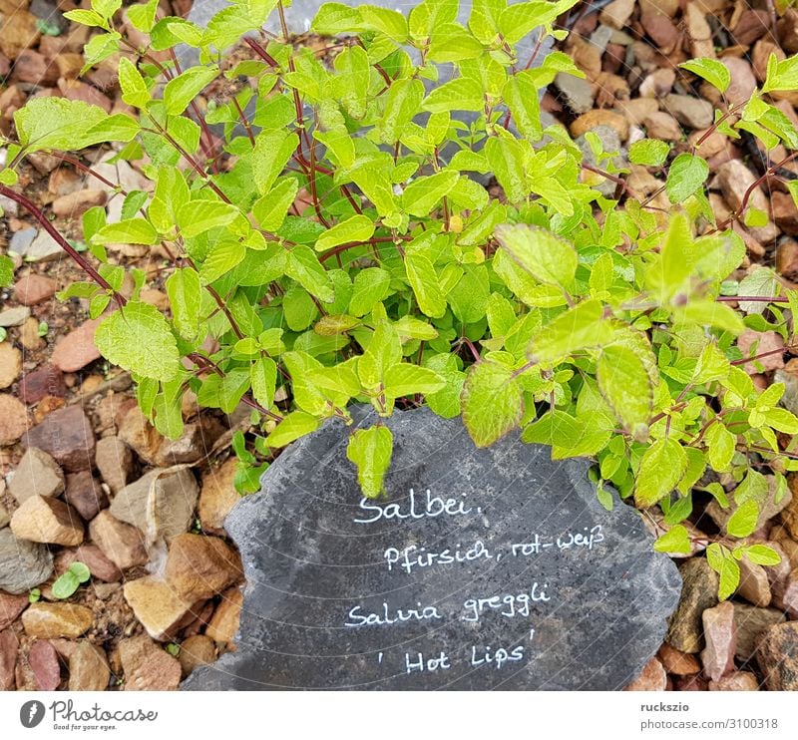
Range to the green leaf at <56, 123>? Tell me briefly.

About 14.3 inches.

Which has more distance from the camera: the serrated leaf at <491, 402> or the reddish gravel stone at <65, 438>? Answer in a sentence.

My answer is the reddish gravel stone.

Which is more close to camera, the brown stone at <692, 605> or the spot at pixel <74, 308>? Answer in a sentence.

The nearer one is the brown stone at <692, 605>.

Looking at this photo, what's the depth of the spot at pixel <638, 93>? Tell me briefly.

Roughly 22.3 inches from the viewpoint.

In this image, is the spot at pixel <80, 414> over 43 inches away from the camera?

No.

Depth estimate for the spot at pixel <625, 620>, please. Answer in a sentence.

I'd say 16.7 inches.

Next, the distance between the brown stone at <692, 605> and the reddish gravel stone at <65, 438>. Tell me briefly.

About 10.5 inches, straight-line.

